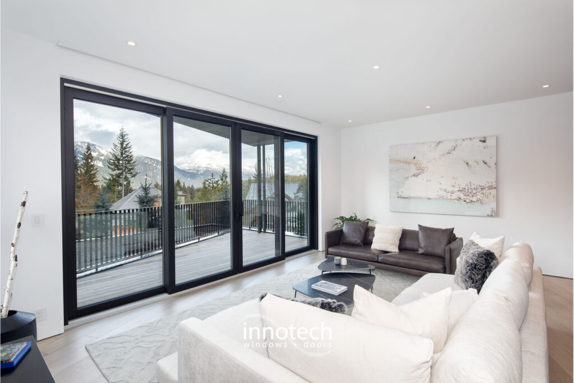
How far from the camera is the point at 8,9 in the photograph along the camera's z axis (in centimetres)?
209

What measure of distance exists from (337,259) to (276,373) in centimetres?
271

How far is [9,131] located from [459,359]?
134 inches

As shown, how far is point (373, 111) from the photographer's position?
505cm

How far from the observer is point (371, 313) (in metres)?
1.17

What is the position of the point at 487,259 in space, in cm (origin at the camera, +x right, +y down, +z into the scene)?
(164, 56, 233)

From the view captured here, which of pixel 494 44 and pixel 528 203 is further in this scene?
pixel 528 203

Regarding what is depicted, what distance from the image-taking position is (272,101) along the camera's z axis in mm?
4398

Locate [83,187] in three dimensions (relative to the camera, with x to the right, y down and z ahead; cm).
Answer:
(-212, -4, 296)

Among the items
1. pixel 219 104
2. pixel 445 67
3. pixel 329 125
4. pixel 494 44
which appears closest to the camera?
pixel 494 44

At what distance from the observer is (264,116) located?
471 cm

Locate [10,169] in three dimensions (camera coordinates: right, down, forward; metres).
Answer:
(-2.34, -0.19, 2.41)

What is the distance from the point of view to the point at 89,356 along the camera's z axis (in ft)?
7.56

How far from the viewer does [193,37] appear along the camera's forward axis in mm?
2504

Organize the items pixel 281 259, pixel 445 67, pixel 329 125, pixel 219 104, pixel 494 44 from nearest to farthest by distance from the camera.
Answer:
pixel 494 44, pixel 445 67, pixel 219 104, pixel 281 259, pixel 329 125

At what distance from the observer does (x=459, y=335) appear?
1.02 meters

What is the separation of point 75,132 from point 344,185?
5.04 meters

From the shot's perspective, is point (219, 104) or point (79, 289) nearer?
point (79, 289)

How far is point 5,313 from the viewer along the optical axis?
2.11m

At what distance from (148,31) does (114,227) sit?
6.78 feet

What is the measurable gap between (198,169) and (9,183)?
1926 millimetres

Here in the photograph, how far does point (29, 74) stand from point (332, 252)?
4245 mm

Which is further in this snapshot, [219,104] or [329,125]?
[329,125]
